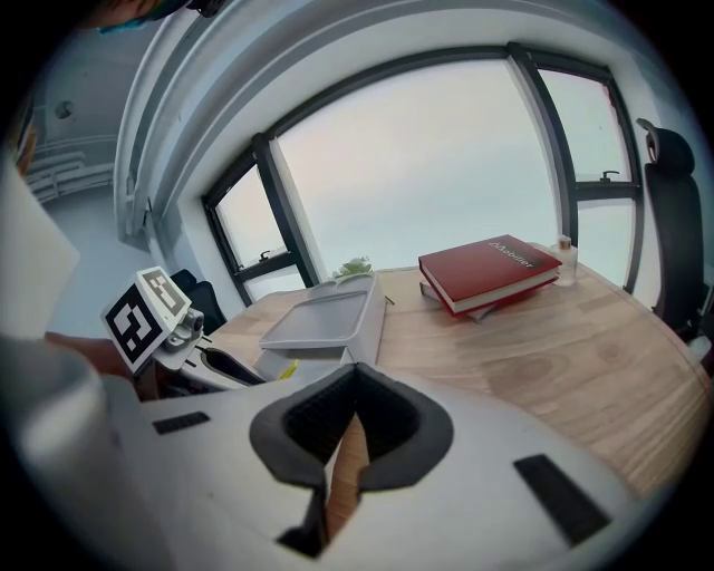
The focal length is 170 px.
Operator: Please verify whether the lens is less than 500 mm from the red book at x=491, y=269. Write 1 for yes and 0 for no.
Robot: 1
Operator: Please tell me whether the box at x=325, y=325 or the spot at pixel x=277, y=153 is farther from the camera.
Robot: The spot at pixel x=277, y=153
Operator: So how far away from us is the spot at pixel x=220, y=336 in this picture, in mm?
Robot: 581 mm
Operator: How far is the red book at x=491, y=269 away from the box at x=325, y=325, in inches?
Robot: 12.0 in
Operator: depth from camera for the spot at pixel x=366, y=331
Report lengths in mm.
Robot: 252 mm
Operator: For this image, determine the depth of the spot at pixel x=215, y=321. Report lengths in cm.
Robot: 100.8 cm
